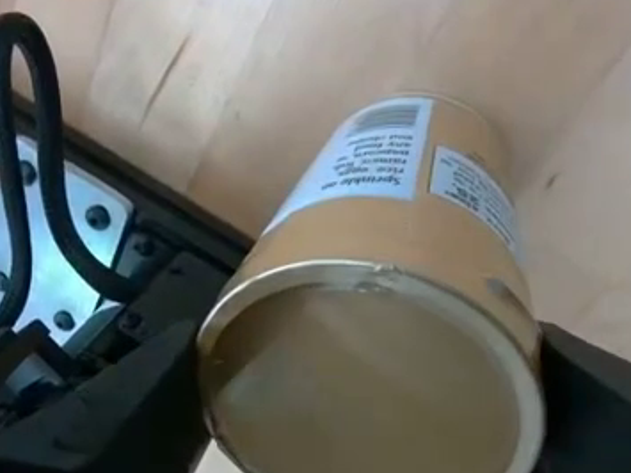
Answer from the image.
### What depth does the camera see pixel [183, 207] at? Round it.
21 centimetres

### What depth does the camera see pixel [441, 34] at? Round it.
17 centimetres

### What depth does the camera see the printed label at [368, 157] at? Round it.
12 centimetres

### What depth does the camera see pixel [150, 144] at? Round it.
21 centimetres

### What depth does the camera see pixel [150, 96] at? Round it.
20 centimetres

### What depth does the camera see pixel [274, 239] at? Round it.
10 centimetres

